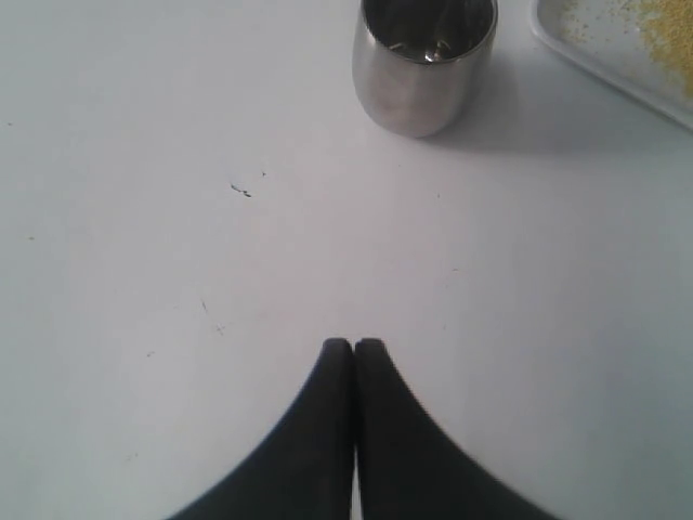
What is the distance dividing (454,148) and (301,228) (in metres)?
0.107

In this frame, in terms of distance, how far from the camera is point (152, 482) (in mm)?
254

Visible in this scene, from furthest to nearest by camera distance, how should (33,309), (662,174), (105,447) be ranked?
(662,174)
(33,309)
(105,447)

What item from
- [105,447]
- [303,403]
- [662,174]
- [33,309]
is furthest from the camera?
[662,174]

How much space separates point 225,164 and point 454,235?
14.2cm

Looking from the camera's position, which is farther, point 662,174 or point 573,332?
point 662,174

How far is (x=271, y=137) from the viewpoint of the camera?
33.0 centimetres

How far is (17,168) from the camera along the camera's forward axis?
0.318 m

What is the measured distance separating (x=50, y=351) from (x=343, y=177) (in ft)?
0.601

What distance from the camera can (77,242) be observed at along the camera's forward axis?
0.987ft

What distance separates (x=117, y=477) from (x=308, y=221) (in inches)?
6.26

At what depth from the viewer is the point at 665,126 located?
338 millimetres

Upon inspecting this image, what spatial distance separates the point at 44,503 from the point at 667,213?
36.1 cm

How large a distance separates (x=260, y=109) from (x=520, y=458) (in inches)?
9.67

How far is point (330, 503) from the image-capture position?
0.202 feet

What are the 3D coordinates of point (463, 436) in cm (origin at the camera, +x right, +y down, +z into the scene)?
(5.9, 9.9, 26.4)

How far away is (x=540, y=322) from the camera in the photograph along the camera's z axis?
0.944 ft

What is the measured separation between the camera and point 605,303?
0.960ft

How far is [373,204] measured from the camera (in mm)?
313

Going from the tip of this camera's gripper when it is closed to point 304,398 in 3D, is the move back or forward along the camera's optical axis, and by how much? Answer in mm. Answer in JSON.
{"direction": "back", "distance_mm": 30}

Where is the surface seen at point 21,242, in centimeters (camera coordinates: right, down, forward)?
(-18.0, 0.3, 30.0)

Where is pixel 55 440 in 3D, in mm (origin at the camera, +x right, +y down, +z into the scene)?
(-140, 99, 260)

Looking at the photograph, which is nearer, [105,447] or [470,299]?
[105,447]

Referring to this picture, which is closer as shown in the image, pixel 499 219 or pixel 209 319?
pixel 209 319

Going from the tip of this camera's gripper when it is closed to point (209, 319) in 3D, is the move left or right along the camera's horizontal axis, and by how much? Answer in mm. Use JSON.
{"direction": "left", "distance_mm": 74}

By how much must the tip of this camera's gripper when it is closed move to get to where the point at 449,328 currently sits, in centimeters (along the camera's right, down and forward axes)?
(5.5, 1.8, 16.6)

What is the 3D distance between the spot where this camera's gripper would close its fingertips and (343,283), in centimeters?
17.5
